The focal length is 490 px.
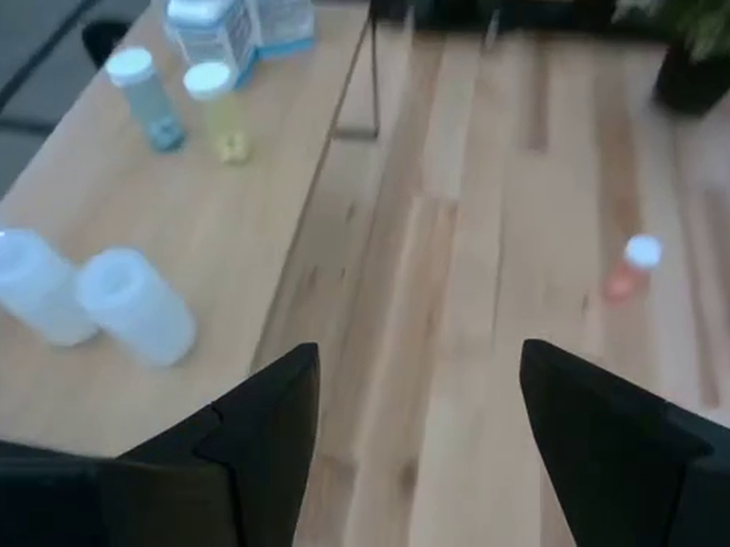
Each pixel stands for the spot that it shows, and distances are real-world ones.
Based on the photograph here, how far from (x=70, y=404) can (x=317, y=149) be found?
20.6 cm

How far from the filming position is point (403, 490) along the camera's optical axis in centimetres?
35.1

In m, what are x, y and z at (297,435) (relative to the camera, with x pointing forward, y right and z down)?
(0.086, -0.012, 0.028)

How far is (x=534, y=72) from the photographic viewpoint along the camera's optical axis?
1.955 ft

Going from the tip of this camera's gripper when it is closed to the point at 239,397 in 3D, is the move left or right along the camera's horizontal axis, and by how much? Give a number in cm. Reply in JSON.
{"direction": "left", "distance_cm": 3.2}

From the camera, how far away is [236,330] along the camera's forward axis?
10.26 inches

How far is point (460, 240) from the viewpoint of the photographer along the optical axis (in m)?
0.466

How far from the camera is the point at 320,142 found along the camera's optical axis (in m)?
0.334

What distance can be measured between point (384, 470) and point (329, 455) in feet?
0.139

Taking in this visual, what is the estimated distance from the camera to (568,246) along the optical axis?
45.7cm

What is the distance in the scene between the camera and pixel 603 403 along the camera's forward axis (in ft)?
0.240

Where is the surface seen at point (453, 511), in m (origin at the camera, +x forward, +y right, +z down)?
(0.342, 0.063, 0.167)

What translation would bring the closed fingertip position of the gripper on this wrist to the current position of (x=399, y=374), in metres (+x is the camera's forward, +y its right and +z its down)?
(0.289, 0.016, 0.062)

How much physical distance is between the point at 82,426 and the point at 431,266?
30.2 centimetres

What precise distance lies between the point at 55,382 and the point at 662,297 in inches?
17.83

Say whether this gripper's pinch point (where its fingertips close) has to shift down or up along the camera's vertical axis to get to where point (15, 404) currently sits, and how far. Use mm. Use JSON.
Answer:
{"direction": "down", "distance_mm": 45}

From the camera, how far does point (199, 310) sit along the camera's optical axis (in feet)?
0.879

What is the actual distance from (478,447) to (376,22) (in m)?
0.565

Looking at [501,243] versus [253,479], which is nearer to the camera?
[253,479]

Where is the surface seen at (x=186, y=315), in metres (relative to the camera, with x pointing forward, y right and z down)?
(0.244, -0.088, 0.021)

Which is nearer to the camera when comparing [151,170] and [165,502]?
[165,502]

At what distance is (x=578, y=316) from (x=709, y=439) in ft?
1.257

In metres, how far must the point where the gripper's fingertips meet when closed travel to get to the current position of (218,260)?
0.203

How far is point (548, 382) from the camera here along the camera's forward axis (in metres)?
0.091

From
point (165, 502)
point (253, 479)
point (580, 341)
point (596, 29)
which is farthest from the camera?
point (596, 29)

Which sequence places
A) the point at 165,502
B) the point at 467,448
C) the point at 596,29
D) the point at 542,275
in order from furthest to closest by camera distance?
the point at 596,29 > the point at 542,275 > the point at 467,448 > the point at 165,502

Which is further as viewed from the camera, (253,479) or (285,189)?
(285,189)
